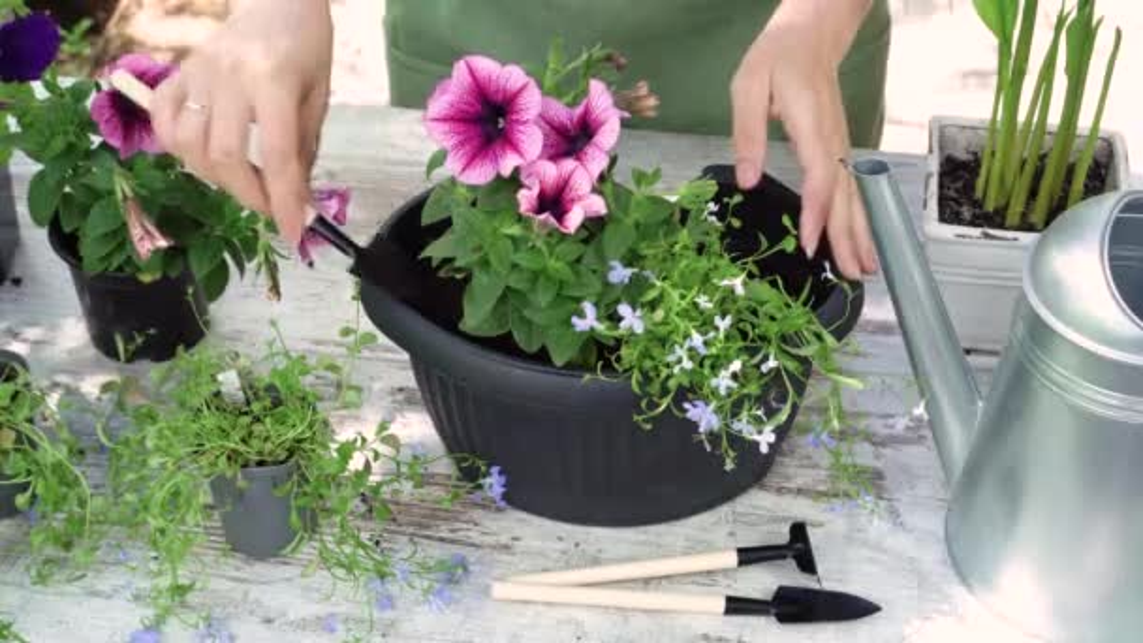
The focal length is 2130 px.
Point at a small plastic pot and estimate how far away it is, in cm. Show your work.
Location: (136, 309)
Edges: (51, 245), (200, 339)
Apparent size = √((200 − 51)² + (339 − 245)²) = 176 px
Physical size ≈ 10.9 cm
Depth = focal length × physical size ÷ apparent size = 2130 × 10.9 ÷ 176 = 131.9 cm
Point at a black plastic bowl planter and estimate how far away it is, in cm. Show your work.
Location: (578, 410)
Edges: (427, 403), (852, 328)
Apparent size = √((852 − 427)² + (403 − 328)²) = 432 px
Physical size ≈ 24.2 cm
Depth = focal length × physical size ÷ apparent size = 2130 × 24.2 ÷ 432 = 119.3 cm
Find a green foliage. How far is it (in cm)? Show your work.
Location: (247, 439)
Edges: (104, 439), (469, 491)
Apparent size = √((469 − 104)² + (491 − 439)²) = 369 px
Physical size ≈ 20.7 cm
Depth = focal length × physical size ÷ apparent size = 2130 × 20.7 ÷ 369 = 119.5 cm
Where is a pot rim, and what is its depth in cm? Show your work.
Location: (596, 378)
Edges: (367, 314), (848, 333)
Apparent size = √((848 − 367)² + (333 − 314)²) = 481 px
Physical size ≈ 26.4 cm
Depth = focal length × physical size ÷ apparent size = 2130 × 26.4 ÷ 481 = 116.9 cm
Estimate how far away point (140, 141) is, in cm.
125.3
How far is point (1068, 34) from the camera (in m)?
1.28
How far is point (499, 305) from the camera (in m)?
1.16
